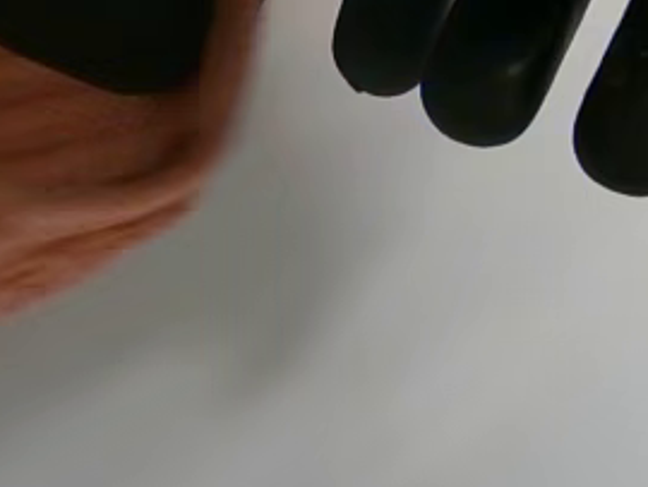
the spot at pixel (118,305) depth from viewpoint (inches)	9
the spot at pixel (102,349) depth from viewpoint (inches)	9
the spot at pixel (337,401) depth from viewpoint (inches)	10
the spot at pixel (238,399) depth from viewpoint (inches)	9
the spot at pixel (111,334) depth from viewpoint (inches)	9
